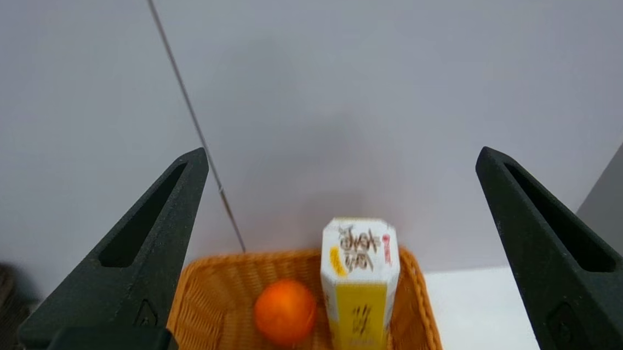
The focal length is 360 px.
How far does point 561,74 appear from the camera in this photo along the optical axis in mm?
320

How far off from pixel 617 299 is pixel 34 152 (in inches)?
17.44

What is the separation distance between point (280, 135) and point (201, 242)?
19.5 centimetres

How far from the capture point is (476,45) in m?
0.298

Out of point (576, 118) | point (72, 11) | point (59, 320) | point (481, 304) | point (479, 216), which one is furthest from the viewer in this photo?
point (481, 304)

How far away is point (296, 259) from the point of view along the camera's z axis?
0.458 m

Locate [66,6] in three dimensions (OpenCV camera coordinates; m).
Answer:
(-0.185, -0.127, 0.265)

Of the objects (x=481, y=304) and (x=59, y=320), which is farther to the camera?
(x=481, y=304)

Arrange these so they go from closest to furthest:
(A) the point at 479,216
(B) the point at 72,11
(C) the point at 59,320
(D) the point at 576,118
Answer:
(C) the point at 59,320 < (B) the point at 72,11 < (D) the point at 576,118 < (A) the point at 479,216

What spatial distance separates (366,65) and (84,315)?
0.284 m

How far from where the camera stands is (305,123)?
1.119ft

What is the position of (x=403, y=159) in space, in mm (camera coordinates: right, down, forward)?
(96, -16, 376)

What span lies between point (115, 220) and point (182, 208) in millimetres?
381

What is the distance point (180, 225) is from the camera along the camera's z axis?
9.6 cm

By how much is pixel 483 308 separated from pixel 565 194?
0.180 meters

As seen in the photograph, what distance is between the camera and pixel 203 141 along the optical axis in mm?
351

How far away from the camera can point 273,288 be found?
16.54 inches

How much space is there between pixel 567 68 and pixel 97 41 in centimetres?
40.4

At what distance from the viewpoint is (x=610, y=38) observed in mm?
301

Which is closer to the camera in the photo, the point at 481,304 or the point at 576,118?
the point at 576,118

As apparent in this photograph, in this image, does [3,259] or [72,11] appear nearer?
[72,11]

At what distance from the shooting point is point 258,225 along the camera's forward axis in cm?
43.4

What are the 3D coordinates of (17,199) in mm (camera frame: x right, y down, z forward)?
(-329, 28, 393)
